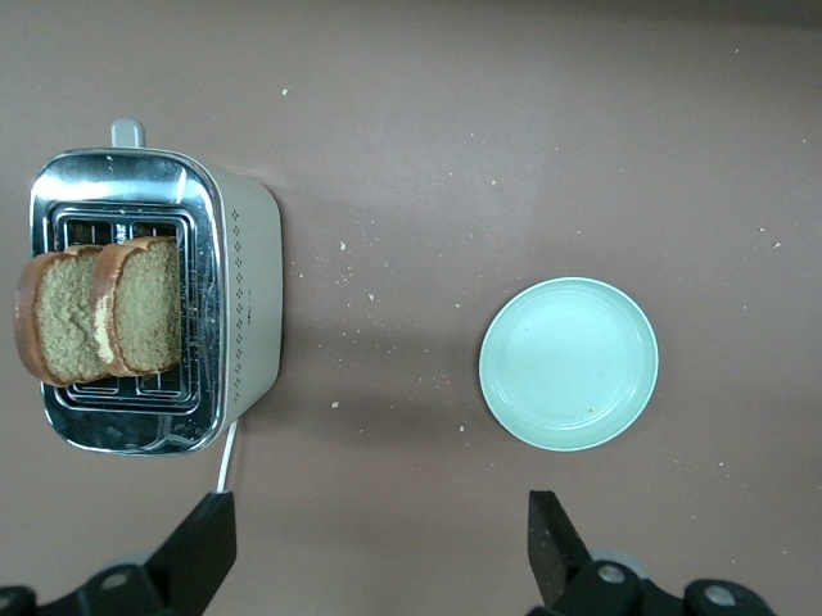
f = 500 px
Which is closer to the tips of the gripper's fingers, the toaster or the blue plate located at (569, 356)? The toaster.
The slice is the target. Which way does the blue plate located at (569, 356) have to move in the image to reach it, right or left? Left.
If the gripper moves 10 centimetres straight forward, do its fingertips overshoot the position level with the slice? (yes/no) No.
